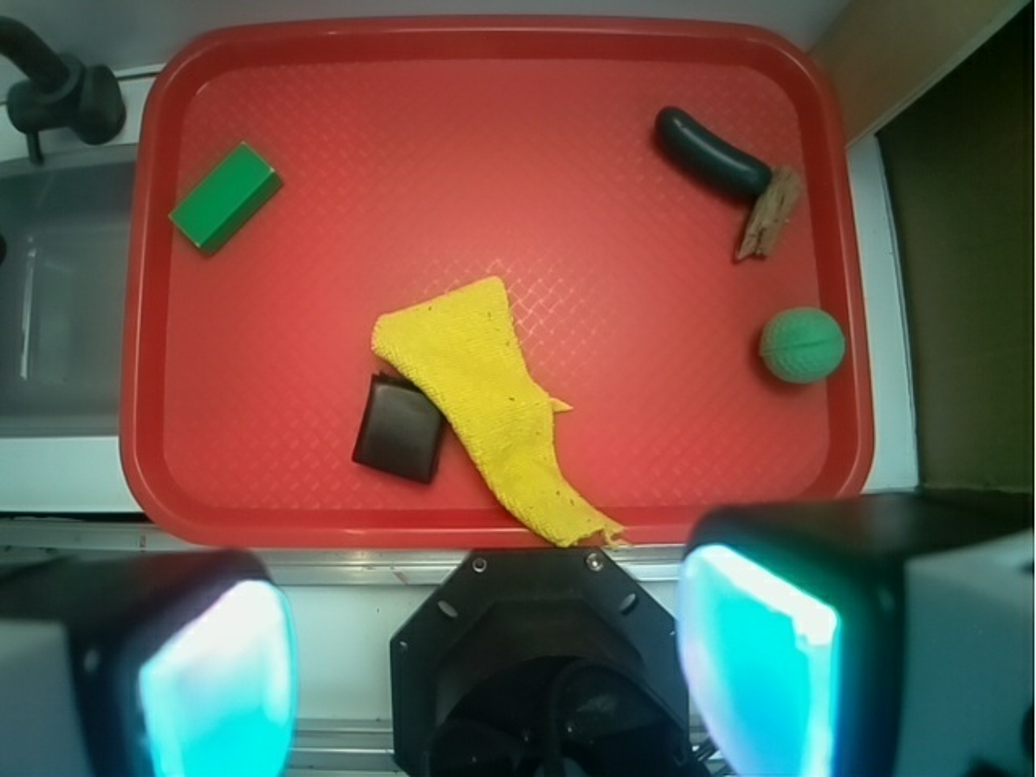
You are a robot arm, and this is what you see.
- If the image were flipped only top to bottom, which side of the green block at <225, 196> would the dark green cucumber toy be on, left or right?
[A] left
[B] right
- B
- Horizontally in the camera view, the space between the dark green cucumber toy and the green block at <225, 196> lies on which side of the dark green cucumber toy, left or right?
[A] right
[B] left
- B
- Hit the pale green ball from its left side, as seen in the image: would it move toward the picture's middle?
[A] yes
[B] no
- B
